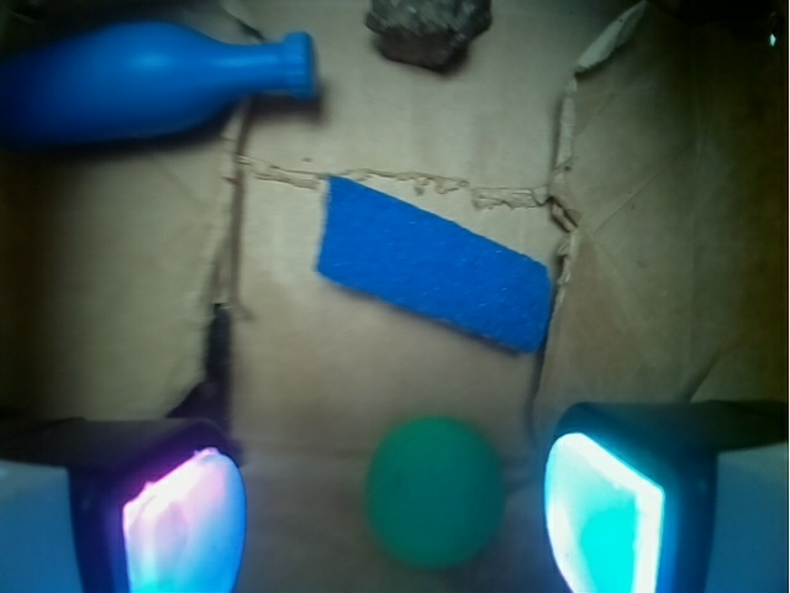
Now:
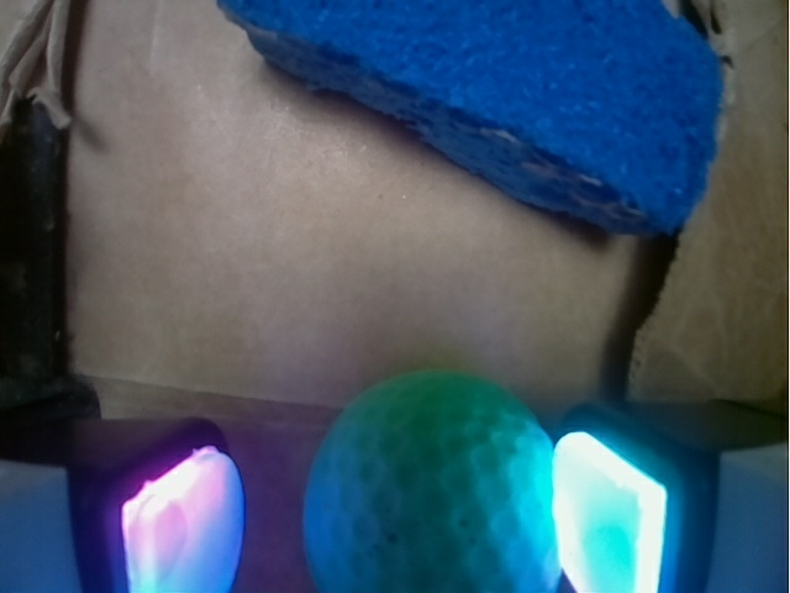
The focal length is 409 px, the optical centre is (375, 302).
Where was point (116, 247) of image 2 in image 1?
[258, 369]
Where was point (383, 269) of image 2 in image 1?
[396, 373]
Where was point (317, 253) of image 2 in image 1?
[362, 367]
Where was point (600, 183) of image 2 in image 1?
[490, 336]
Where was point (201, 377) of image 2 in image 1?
[303, 435]
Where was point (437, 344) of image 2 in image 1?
[428, 411]
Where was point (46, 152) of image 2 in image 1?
[224, 326]
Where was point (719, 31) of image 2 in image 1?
[574, 227]
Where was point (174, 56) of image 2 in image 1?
[285, 274]
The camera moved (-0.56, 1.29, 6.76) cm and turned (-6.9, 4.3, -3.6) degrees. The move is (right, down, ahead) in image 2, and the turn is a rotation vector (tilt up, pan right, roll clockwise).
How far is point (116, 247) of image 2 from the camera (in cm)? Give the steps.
Match in image 1: (258, 369)
Lens distortion: too large to triangulate
Depth ≈ 6.9 cm
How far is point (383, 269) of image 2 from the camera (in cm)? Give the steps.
Match in image 1: (396, 373)
Lens distortion: small
Corrected for the turn = (396, 373) rotated by (6.9, -4.3, 3.6) degrees = (362, 323)
Parallax in y = 323 - 269 = 54 px
Pixels from centre = 323 - 302 = 21 px
Depth = (focal length × move down - pixels from centre × move ahead) / parallax = (409 × 1.29 - 21 × 6.76) / 54 = (527.61 - 141.96) / 54 = 385.65 / 54 = 7.1 cm
